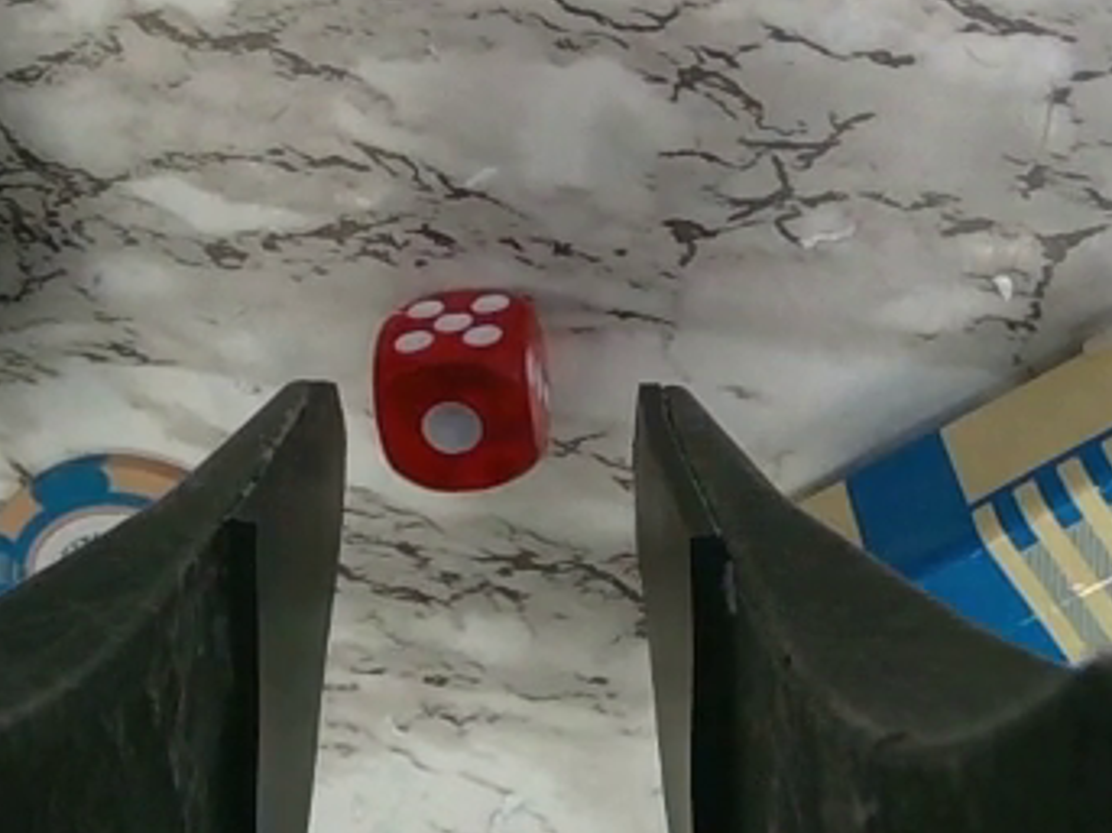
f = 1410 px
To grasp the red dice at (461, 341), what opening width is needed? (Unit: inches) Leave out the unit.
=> 0.7
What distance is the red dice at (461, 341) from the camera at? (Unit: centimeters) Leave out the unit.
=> 15.5
